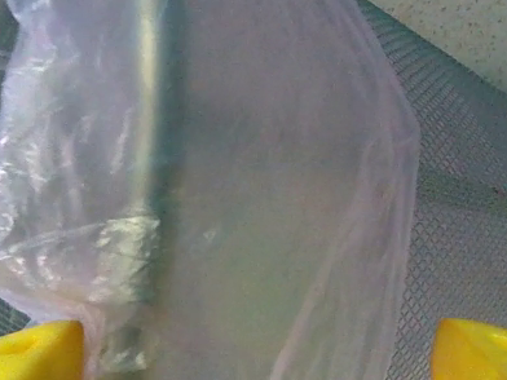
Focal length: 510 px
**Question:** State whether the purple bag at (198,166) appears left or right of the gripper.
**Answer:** Left.

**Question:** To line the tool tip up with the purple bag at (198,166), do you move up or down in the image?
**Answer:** Up.

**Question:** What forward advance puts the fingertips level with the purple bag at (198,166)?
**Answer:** Approx. 0.5 cm.

